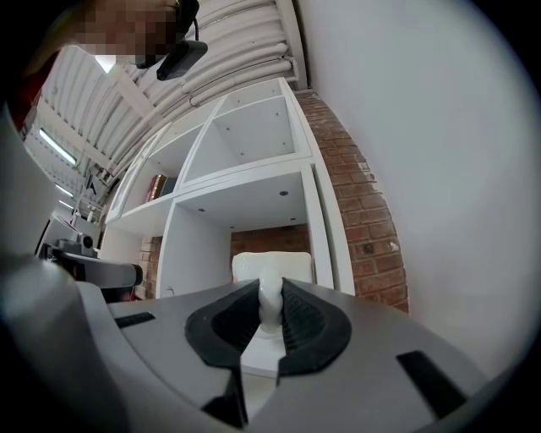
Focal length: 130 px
1. Is point (191, 188) nearer to the camera than point (300, 265), or the other way round?
1. point (300, 265)
2. point (191, 188)
1
2. Between point (313, 109) and point (177, 138), which is nearer the lens?
1. point (177, 138)
2. point (313, 109)
1
3. Tell me the distance from the camera to point (333, 296).
1. 6.6 cm
2. 3.3 cm
3. 0.9 cm
4. 1.7 cm
1
